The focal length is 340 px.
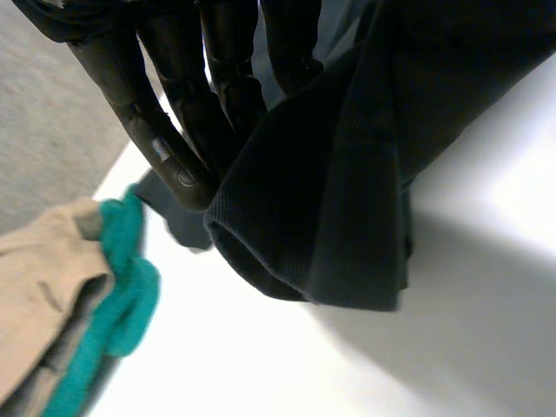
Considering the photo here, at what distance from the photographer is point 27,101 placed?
1.852ft

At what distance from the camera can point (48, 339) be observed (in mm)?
293

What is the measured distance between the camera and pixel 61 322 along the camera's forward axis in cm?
29.4

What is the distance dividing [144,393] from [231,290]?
0.346 ft

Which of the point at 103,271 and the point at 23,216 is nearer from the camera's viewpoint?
the point at 103,271

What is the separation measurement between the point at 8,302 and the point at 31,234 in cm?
10.8

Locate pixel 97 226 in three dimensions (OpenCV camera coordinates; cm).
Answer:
(-22.5, 1.9, 42.2)

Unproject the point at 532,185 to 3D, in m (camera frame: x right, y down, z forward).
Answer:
(0.139, -0.014, 0.185)

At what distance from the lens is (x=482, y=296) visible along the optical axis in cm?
17.3

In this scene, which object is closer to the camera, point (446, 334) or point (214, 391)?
point (446, 334)

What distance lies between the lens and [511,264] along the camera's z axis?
0.565 ft

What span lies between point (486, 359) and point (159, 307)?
0.25 meters

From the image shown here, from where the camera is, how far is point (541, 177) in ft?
0.60

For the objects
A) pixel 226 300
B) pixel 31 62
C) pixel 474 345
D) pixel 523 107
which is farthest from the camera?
pixel 31 62

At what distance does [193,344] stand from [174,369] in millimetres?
24

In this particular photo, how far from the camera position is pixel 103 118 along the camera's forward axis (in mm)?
636

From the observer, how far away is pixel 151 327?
0.971 feet

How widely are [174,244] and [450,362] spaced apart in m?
0.26

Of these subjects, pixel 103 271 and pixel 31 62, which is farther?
pixel 31 62

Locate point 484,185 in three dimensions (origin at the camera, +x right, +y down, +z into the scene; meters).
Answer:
(0.120, -0.015, 0.198)

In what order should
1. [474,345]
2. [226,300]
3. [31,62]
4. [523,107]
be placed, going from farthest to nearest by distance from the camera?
[31,62] → [226,300] → [523,107] → [474,345]

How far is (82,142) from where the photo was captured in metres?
0.63

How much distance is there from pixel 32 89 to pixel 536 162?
692 millimetres
